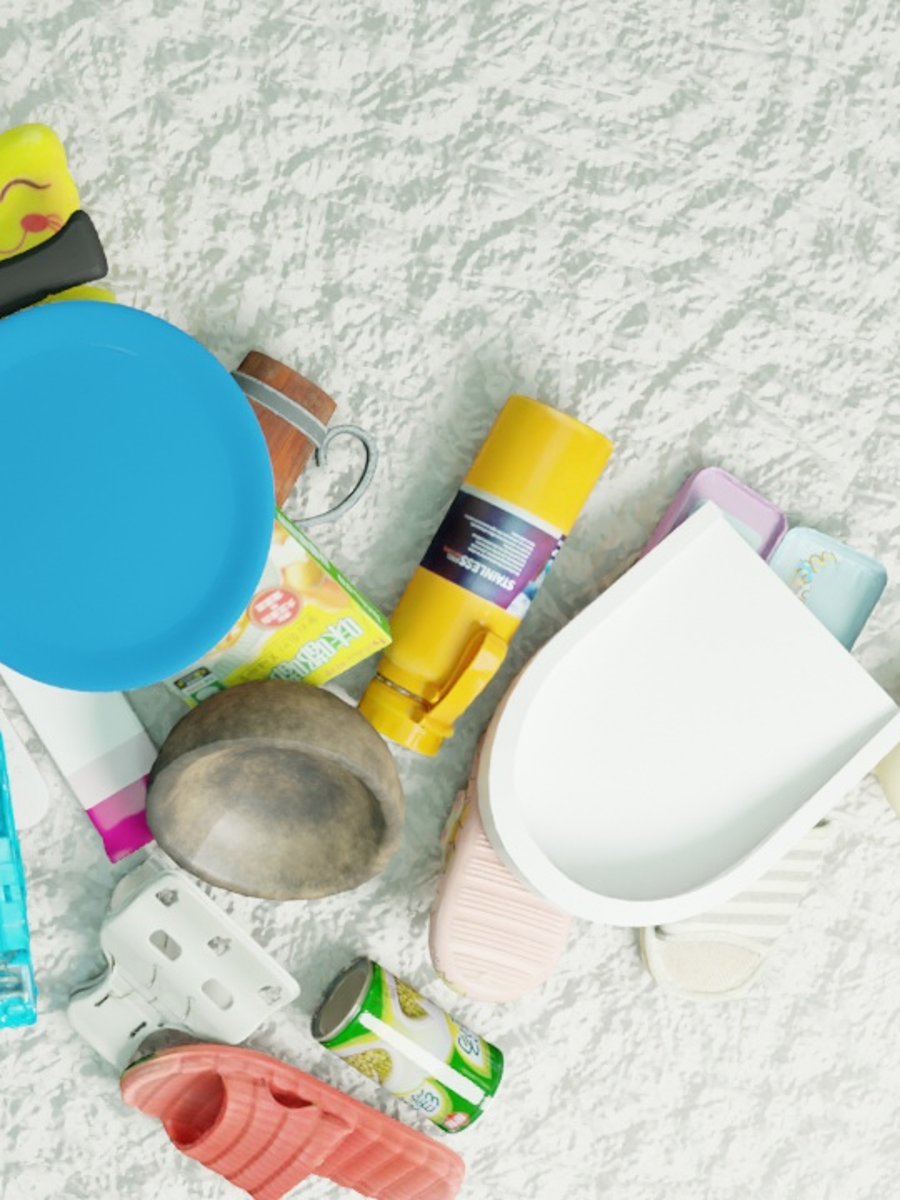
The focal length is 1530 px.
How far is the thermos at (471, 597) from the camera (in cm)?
98.1
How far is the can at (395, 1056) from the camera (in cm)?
103.1
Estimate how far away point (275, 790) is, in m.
0.934
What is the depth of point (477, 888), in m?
0.977
